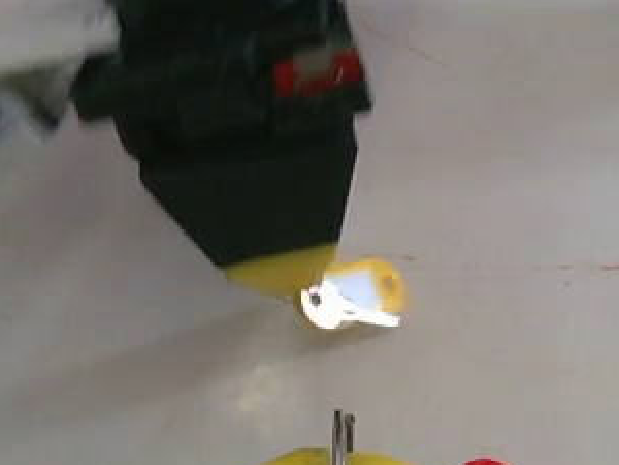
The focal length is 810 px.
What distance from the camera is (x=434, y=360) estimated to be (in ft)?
0.91

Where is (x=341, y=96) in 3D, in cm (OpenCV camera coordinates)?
(0.7, -3.1, 18.6)

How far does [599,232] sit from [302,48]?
0.543 feet

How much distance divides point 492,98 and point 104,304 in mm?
191

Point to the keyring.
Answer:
[337,441]

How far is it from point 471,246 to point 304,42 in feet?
0.49

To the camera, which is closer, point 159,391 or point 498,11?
point 159,391

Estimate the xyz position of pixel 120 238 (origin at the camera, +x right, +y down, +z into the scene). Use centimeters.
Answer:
(-8.2, 0.2, 35.5)

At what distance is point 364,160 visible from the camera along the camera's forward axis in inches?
13.93

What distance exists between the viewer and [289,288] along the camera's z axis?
0.831 feet

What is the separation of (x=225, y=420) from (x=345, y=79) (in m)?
0.14

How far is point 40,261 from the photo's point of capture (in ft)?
1.17

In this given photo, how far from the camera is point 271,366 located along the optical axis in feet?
0.95

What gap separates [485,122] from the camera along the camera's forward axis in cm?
35.3

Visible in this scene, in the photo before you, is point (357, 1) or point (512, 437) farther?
point (357, 1)

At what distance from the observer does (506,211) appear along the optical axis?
12.41 inches

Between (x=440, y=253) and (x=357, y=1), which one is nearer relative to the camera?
(x=440, y=253)

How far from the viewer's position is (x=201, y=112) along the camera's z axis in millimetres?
183
